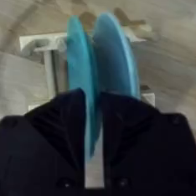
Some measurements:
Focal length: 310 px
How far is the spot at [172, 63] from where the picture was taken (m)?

It's roughly 0.318 m from the lens.

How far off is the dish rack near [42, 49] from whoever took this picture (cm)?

The dish rack near [42, 49] sits about 28.2 cm away.

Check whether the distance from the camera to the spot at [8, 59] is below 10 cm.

No

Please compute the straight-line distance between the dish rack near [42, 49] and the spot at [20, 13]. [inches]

1.7 in or so.

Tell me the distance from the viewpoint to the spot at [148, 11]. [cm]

The camera is 30.1 cm from the spot at [148, 11].

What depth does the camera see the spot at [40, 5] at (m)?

About 0.288 m.

